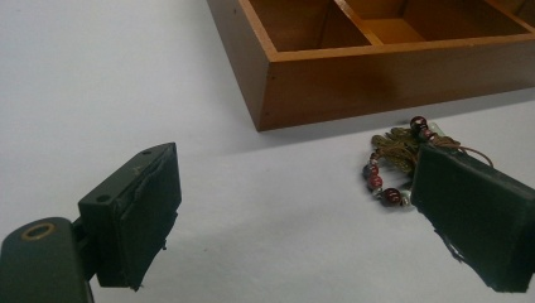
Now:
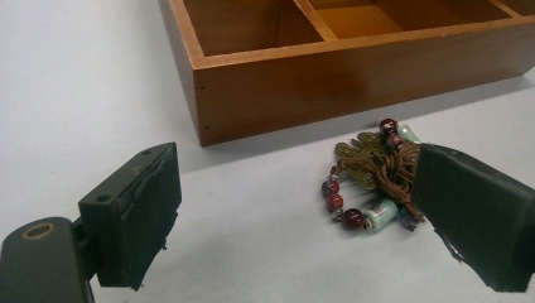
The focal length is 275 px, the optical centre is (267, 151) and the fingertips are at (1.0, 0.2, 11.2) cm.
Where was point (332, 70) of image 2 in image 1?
[376, 70]
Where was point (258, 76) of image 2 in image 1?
[317, 71]
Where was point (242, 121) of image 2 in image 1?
[296, 111]
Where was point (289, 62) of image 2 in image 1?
[344, 61]
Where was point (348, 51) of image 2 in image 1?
[391, 54]
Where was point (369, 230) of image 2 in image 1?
[405, 207]
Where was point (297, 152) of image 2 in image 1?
[339, 140]
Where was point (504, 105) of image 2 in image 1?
[520, 112]
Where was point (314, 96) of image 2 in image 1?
[357, 93]
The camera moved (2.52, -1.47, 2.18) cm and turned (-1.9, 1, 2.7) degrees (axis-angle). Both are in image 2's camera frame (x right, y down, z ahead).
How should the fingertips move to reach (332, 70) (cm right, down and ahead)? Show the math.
Match in image 1: (376, 70)
Lens distortion: small
Corrected for the turn = (376, 70) rotated by (1.9, -1, -2.7) degrees = (367, 56)
Shift in x = 367 - 332 = 35 px
Pixels from centre = 367 - 267 = 100 px
Depth = (focal length · move right - pixels from centre · move ahead) / shift = (275 · 2.52 - 100 · 2.18) / 35 = (693 - 218) / 35 = 475 / 35 = 13.6 cm
Right of the camera = (x - centre x) · depth / focal length = (332 - 267) · 13.6 / 275 = 3.2 cm
Down from the camera = (y - centre y) · depth / focal length = (70 - 151) · 13.6 / 275 = -4.0 cm
Offset = (right, down, depth) - fingertips = (3.2, -4.0, 13.6) - (1.0, 0.2, 11.2) = (2.2, -4.2, 2.4) cm
Is that point where the fingertips would close? no
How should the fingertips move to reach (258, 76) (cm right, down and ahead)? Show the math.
Match in image 1: (317, 71)
Lens distortion: small
Corrected for the turn = (317, 71) rotated by (1.9, -1, -2.7) degrees = (308, 59)
Shift in x = 308 - 258 = 50 px
Pixels from centre = 308 - 267 = 41 px
Depth = (focal length · move right - pixels from centre · move ahead) / shift = (275 · 2.52 - 41 · 2.18) / 50 = (693 - 89.38) / 50 = 603.62 / 50 = 12.1 cm
Right of the camera = (x - centre x) · depth / focal length = (258 - 267) · 12.1 / 275 = -0.4 cm
Down from the camera = (y - centre y) · depth / focal length = (76 - 151) · 12.1 / 275 = -3.3 cm
Offset = (right, down, depth) - fingertips = (-0.4, -3.3, 12.1) - (1.0, 0.2, 11.2) = (-1.4, -3.5, 0.9) cm
Is that point where the fingertips would close? no
